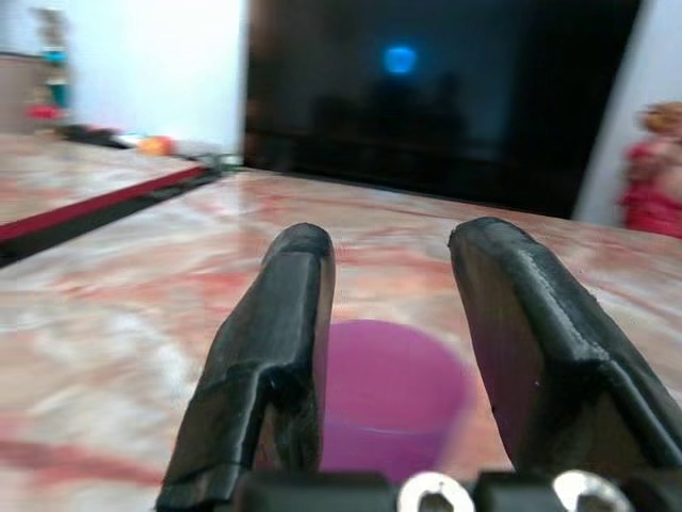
Prompt: Depth to point (557,306), please.
Response: about 6.4 centimeters

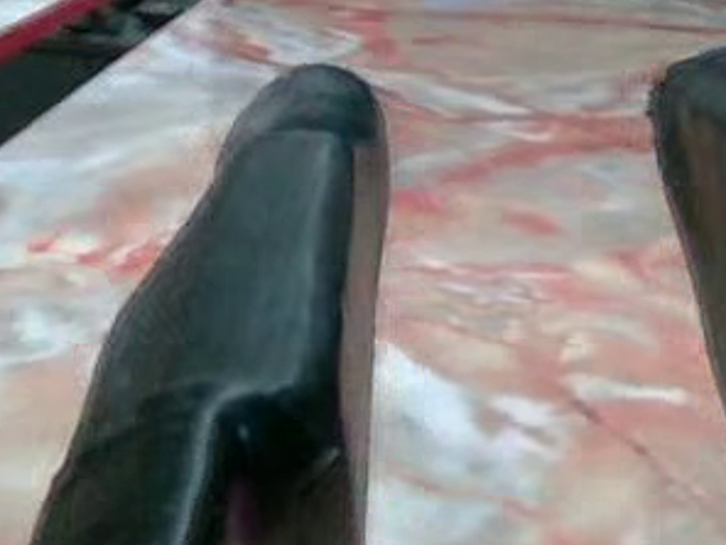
Prompt: Depth to point (663,8), please.
Response: about 80.3 centimeters

